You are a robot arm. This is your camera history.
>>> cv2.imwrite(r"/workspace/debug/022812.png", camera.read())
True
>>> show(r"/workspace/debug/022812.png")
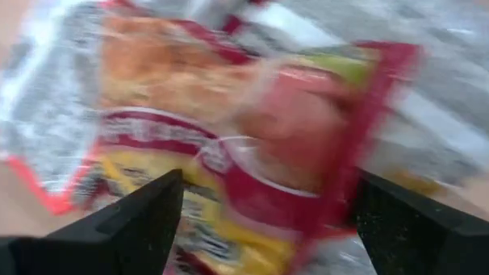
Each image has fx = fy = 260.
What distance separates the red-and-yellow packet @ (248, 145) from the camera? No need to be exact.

~0.09 meters

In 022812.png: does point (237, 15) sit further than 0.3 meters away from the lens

no

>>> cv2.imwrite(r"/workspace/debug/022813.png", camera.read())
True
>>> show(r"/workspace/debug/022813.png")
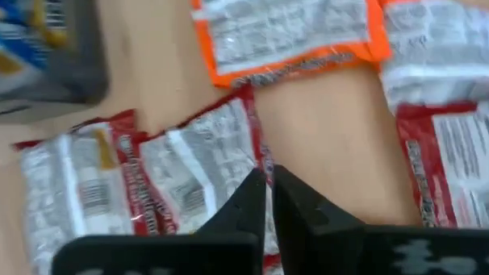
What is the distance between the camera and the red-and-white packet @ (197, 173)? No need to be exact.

~0.20 meters

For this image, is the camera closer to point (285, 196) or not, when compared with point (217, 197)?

yes

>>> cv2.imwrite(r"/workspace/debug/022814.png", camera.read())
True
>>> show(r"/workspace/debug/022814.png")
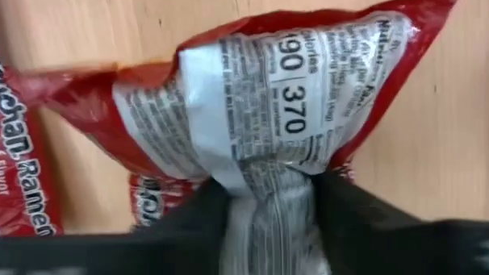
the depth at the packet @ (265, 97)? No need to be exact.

~0.07 meters

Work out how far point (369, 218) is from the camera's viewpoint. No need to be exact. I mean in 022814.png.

~0.07 meters

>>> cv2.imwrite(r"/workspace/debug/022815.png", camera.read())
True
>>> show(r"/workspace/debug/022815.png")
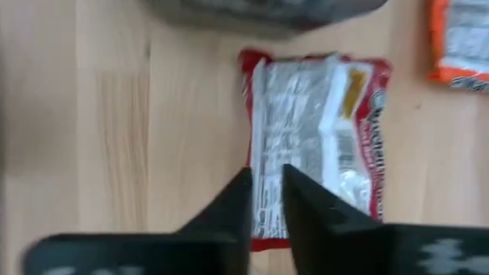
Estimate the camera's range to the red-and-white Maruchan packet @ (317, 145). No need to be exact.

~0.17 meters

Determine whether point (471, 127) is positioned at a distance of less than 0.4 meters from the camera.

yes

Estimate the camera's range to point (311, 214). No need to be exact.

~0.07 meters

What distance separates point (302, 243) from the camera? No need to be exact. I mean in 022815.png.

~0.08 meters

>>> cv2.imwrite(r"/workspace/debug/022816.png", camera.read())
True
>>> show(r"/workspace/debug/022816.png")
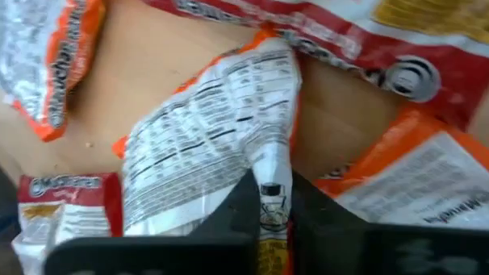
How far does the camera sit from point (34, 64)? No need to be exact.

~0.18 meters

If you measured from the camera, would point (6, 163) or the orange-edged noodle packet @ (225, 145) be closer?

the orange-edged noodle packet @ (225, 145)

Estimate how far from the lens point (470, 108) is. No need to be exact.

~0.09 meters

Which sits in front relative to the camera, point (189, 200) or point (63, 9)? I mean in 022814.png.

point (189, 200)

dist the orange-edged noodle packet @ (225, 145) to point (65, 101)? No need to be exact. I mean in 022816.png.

~0.15 meters

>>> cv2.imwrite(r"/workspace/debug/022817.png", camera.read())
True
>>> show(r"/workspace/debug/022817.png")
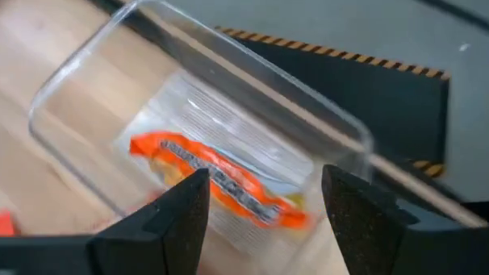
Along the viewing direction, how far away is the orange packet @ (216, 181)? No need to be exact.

~0.27 meters

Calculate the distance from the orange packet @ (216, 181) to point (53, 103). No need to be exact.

~0.23 meters

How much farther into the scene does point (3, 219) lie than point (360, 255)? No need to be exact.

~0.19 meters

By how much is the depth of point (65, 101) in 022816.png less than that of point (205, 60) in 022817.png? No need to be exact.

0.11 meters

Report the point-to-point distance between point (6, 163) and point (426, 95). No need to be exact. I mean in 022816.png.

~0.37 meters

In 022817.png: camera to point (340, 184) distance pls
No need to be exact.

~0.09 meters

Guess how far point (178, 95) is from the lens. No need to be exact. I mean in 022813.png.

~0.24 meters

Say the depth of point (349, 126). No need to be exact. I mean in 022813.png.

~0.22 meters

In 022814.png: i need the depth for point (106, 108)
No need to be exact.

~0.08 meters

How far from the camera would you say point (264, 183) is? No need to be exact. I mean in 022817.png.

~0.28 meters

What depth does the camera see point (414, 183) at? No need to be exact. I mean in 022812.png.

~0.11 meters

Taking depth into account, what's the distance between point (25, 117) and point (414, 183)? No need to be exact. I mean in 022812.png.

~0.22 meters

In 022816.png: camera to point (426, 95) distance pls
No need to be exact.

~0.09 meters

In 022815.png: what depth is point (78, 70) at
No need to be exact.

~0.17 meters

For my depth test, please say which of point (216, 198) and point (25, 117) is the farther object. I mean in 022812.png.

point (25, 117)

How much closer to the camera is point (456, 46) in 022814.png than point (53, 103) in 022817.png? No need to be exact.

0.21 meters

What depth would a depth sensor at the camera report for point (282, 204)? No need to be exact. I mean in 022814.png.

~0.09 meters

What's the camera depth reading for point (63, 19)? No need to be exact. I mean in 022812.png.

~0.15 meters

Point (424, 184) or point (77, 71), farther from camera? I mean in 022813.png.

point (77, 71)

